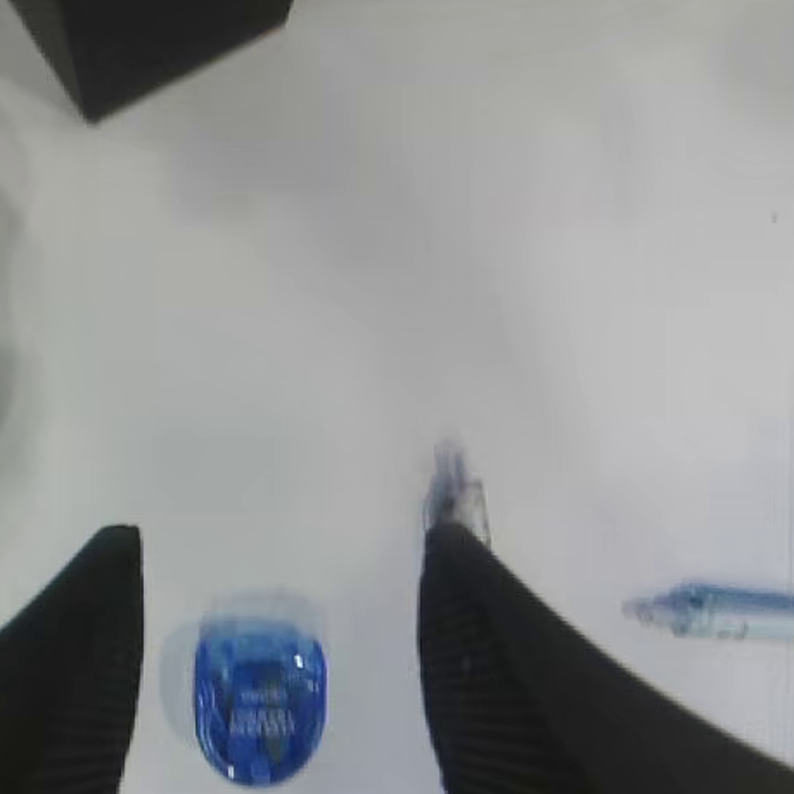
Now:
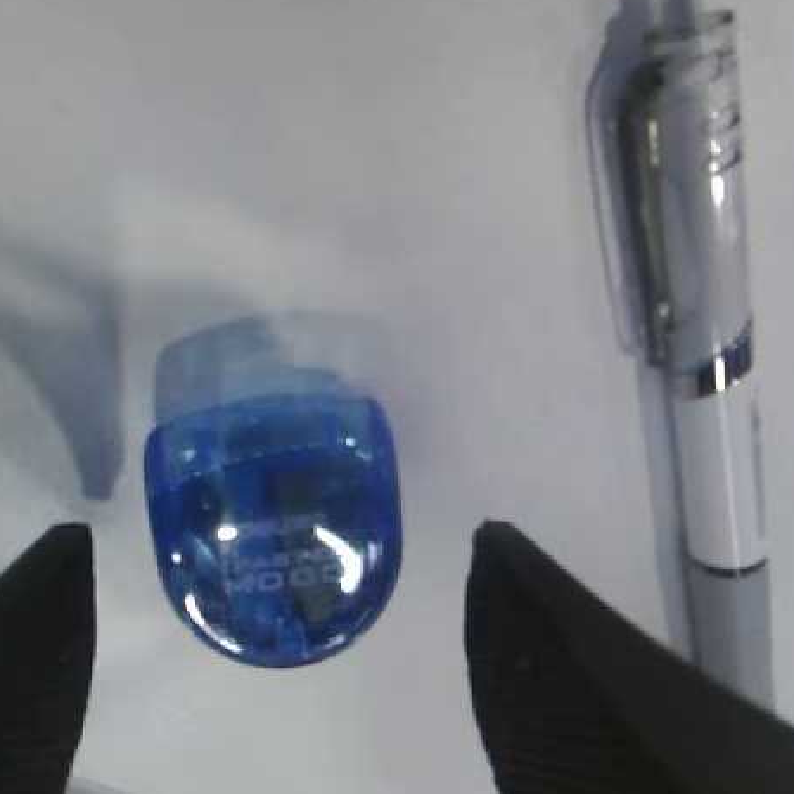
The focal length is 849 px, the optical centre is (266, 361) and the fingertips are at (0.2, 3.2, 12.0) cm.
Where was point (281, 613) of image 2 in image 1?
[257, 750]
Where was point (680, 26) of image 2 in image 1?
[461, 485]
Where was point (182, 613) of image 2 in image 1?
[203, 744]
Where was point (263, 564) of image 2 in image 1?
[252, 716]
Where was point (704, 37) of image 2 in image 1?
[470, 491]
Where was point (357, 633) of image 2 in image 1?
[296, 772]
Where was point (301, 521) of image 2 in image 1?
[274, 694]
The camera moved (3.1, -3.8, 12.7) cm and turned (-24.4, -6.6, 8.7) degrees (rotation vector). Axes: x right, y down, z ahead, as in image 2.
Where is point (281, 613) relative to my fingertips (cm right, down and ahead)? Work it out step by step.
In image 1: (257, 750)
Lens distortion: small
With the camera's turn undone = (257, 750) rotated by (24.4, 6.6, -8.7) degrees = (380, 357)
Disparity in y = 357 − 613 = -256 px
Pixels from centre = 357 − 361 = -4 px
Depth = (focal length × move down − pixels from centre × move ahead) ÷ disparity = (849 × (-3.8) − (-4) × 12.7) ÷ (-256) = (-3226.2 − (-50.8)) ÷ (-256) = -3175.4 ÷ (-256) = 12.4 cm
Right of the camera = (x − centre x) × depth ÷ focal length = (281 − 266) × 12.4 ÷ 849 = 0.2 cm
Down from the camera = (y − centre y) × depth ÷ focal length = (613 − 361) × 12.4 ÷ 849 = 3.7 cm
From the fingertips = (right, down, depth) − fingertips = (0.2, 3.7, 12.4) − (0.2, 3.2, 12.0) = (0.0, 0.5, 0.4) cm
Would closing now pinch that exact spot? yes
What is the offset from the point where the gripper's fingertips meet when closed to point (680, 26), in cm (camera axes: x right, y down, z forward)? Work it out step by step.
In image 1: (461, 485)
Lens distortion: small
With the camera's turn undone = (461, 485) rotated by (24.4, 6.6, -8.7) degrees = (567, 73)
Disparity in x = 567 − 680 = -113 px
Pixels from centre = 567 − 266 = 301 px
Depth = (focal length × move right − pixels from centre × move ahead) ÷ disparity = (849 × 3.1 − 301 × 12.7) ÷ (-113) = (2631.9 − 3822.7) ÷ (-113) = -1190.8 ÷ (-113) = 10.5 cm
Right of the camera = (x − centre x) × depth ÷ focal length = (680 − 266) × 10.5 ÷ 849 = 5.1 cm
Down from the camera = (y − centre y) × depth ÷ focal length = (26 − 361) × 10.5 ÷ 849 = -4.1 cm
From the fingertips = (right, down, depth) − fingertips = (5.1, -4.1, 10.5) − (0.2, 3.2, 12.0) = (4.9, -7.3, -1.5) cm
Would closing now pinch that exact spot? no
